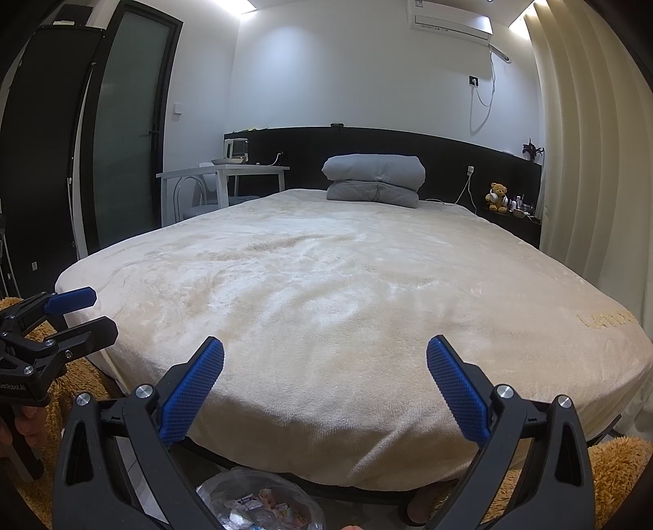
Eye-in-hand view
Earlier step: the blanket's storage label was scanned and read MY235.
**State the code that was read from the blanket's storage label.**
MY235

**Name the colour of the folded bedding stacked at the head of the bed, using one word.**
grey

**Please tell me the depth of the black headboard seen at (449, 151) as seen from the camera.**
Around 1.75 m.

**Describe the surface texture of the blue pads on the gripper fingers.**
ridged, with fine raised lines

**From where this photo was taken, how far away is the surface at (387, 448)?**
0.20 m, roughly.

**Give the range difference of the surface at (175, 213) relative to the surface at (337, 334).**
Around 1.23 m deeper.

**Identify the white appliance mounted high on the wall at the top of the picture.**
an air conditioner

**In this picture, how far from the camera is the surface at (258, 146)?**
2.10 m or so.

